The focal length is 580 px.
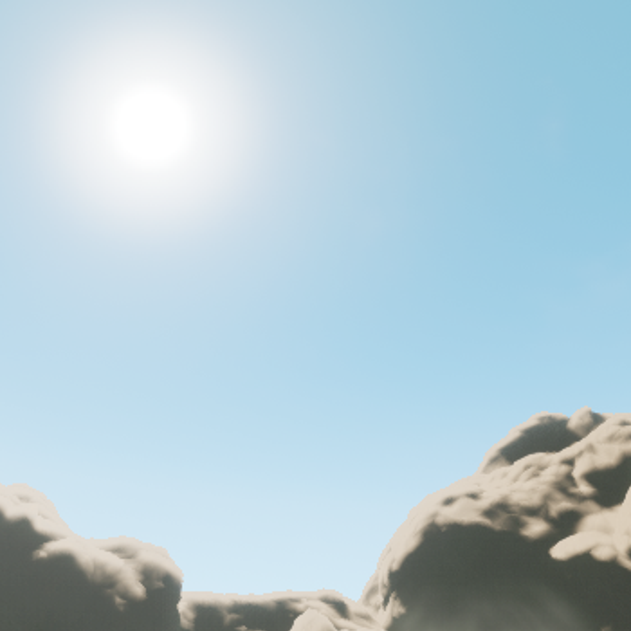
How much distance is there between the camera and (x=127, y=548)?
81379mm

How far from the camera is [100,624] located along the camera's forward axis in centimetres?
6916

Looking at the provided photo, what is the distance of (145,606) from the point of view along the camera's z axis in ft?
242

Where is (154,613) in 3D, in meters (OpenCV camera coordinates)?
(-19.46, 34.88, 73.93)

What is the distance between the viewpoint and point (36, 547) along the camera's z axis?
72441 millimetres

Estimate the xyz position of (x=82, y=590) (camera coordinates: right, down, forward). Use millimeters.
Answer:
(-27628, 31547, 72257)

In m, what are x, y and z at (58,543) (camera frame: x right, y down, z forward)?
(-31.20, 26.76, 73.46)

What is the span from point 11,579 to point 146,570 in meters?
16.7

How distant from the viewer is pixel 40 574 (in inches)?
2743

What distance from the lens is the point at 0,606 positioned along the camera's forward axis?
63369 millimetres

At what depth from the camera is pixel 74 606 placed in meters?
71.3

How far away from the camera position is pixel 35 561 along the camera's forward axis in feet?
230

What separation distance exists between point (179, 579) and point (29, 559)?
19.4 m

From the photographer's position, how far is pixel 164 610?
246ft
